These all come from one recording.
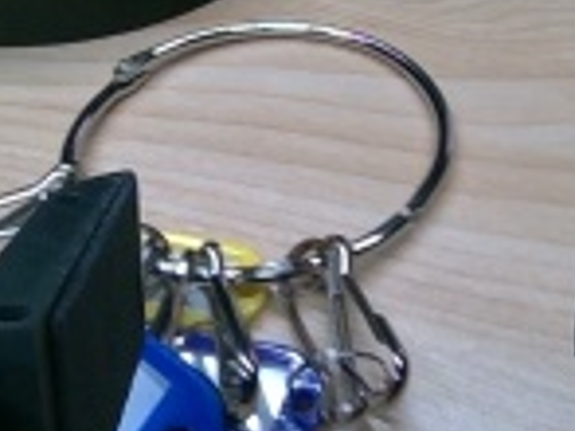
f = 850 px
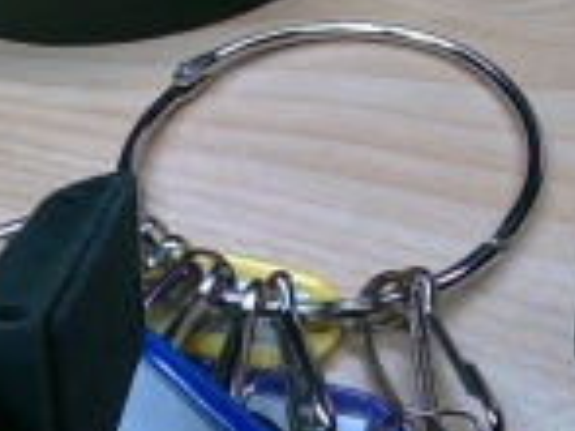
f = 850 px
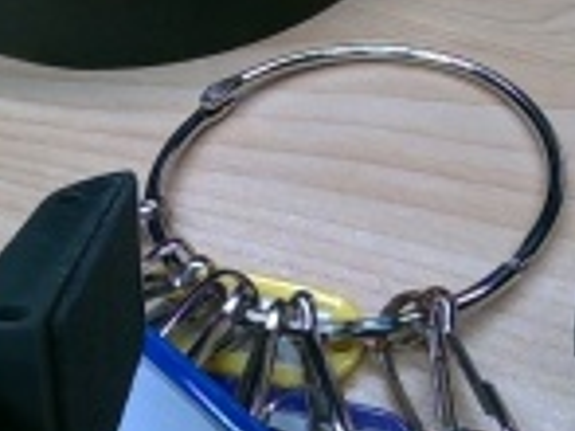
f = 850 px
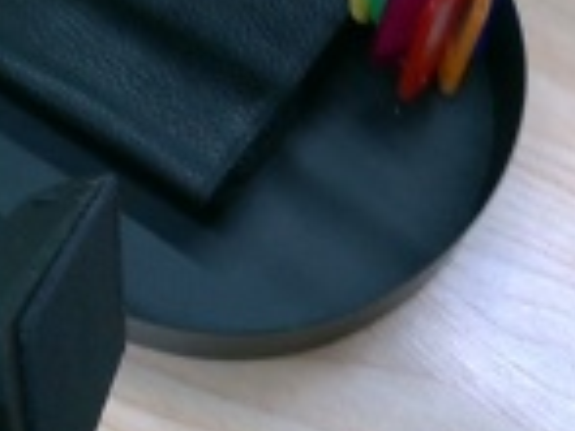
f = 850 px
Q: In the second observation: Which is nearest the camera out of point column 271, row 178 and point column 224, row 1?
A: Point column 271, row 178
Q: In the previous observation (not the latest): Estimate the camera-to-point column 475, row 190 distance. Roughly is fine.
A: 18 centimeters
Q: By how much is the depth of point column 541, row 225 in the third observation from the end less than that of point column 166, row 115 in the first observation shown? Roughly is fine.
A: 4 centimeters
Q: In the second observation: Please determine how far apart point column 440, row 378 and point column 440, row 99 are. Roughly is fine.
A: 7 centimeters
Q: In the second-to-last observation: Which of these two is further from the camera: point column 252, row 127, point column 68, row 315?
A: Point column 252, row 127
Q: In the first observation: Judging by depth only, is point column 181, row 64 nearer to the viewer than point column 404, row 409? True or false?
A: False
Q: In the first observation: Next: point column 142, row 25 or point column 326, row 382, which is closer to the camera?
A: Point column 326, row 382
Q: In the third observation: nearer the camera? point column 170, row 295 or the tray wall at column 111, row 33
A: Point column 170, row 295
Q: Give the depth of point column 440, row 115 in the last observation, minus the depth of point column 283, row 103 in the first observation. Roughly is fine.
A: 4 centimeters
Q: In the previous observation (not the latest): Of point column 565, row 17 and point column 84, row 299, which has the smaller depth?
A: Point column 84, row 299
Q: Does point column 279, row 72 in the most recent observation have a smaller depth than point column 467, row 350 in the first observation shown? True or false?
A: False
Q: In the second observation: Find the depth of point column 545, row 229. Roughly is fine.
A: 16 centimeters
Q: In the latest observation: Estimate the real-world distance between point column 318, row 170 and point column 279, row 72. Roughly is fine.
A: 3 centimeters
